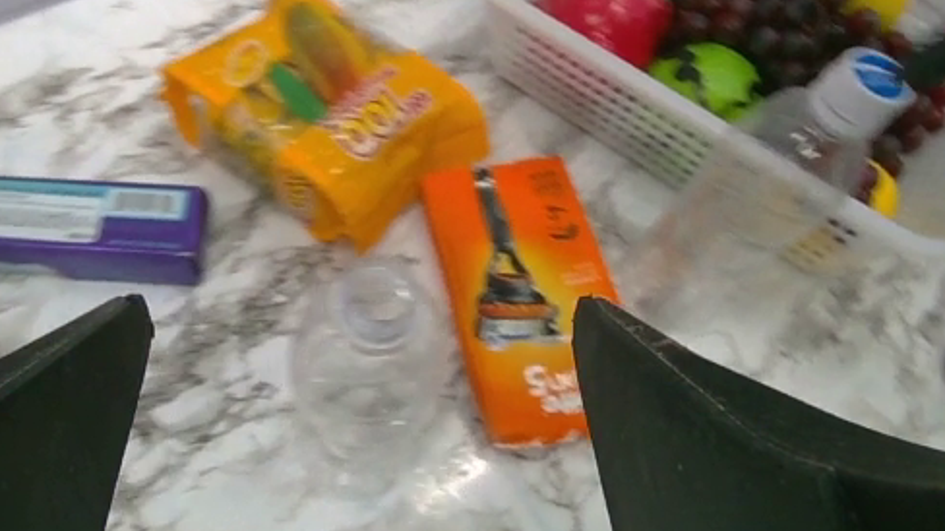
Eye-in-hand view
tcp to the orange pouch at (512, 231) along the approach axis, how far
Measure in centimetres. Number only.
22.1
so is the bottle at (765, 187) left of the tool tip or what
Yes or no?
No
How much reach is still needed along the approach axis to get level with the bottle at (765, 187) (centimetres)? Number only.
15.4
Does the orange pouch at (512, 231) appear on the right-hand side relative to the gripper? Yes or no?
Yes
